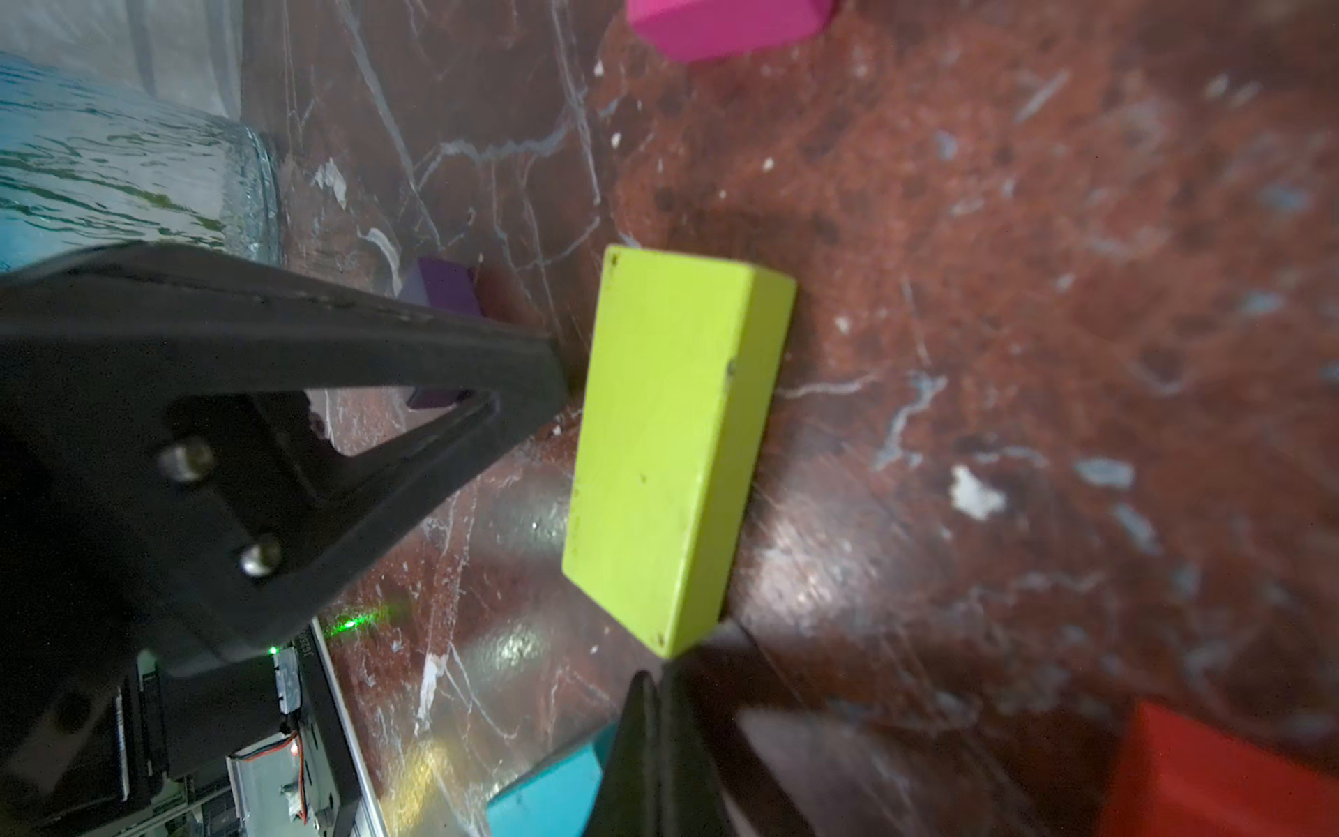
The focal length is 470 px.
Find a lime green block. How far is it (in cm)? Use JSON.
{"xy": [675, 433], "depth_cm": 7.2}
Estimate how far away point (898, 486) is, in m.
0.066
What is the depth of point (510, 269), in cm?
12.6
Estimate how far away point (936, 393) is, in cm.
6.2
